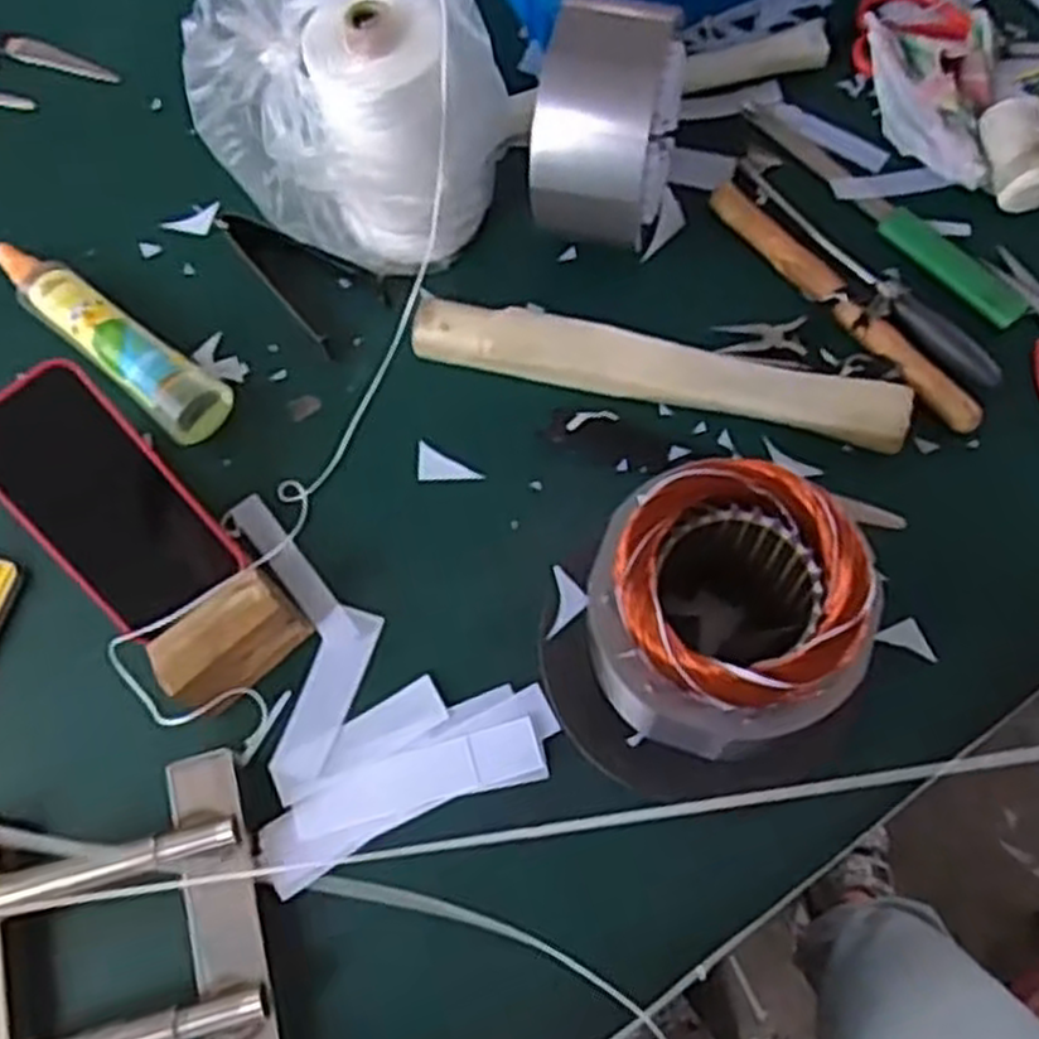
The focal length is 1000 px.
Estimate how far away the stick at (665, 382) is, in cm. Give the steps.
Opposite edges: (412, 322), (912, 423)
Real size ≈ 34.5 cm
Size in the image = √((912 - 412)² + (423 - 322)²) = 510 px
Depth = focal length × real size / size in the image = 1000 × 34.5 / 510 = 67.6 cm
